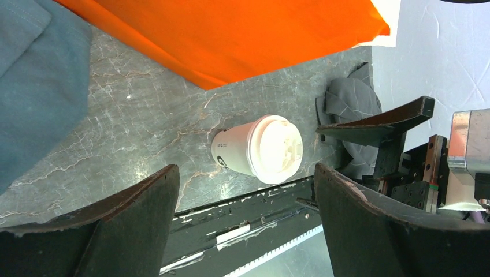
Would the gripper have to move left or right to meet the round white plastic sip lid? right
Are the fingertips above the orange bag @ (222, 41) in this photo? no
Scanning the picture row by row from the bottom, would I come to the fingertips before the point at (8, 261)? no
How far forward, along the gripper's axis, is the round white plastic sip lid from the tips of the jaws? around 102 mm
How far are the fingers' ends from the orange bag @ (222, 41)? around 143 mm
